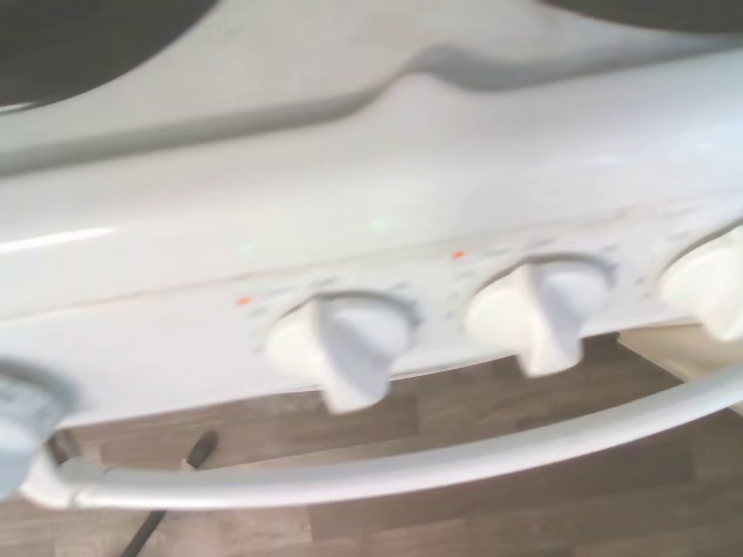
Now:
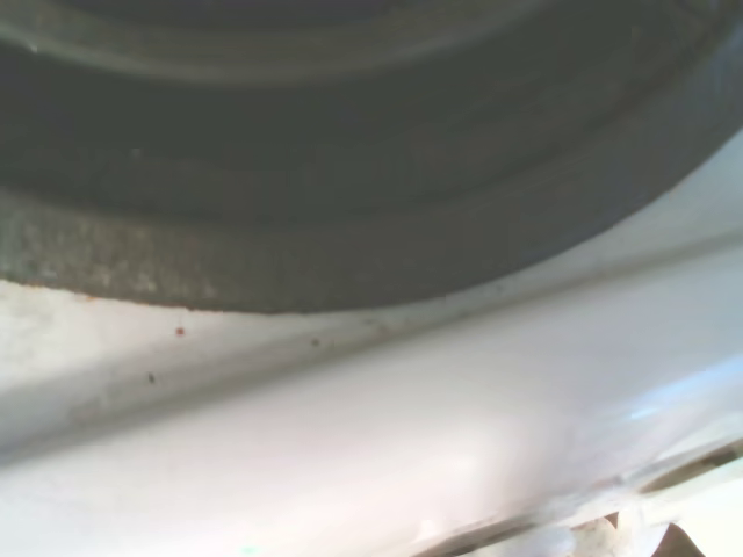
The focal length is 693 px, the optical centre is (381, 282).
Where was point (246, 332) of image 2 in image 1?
[658, 43]
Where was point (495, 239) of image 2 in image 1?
out of view
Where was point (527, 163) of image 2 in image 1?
out of view
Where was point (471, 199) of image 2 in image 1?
out of view
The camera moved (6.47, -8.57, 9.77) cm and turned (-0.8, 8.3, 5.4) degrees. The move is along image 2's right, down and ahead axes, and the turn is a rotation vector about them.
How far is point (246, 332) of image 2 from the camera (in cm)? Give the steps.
In image 1: (658, 43)
Lens distortion: small
Without the rotation = (658, 43) rotated by (0.8, -8.3, -5.4) degrees = (526, 23)
Disparity in y = 23 - 332 = -309 px
Pixels from centre = 23 - 282 = -259 px
Depth = (focal length * move down - pixels from centre * move ahead) / disparity = (693 * (-8.57) - (-259) * 9.77) / (-309) = (-5939.01 - (-2530.43)) / (-309) = -3408.58 / (-309) = 11.0 cm
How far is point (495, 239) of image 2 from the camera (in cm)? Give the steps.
In image 1: out of view, so can't triangulate
Estimated depth ≈ 11.6 cm
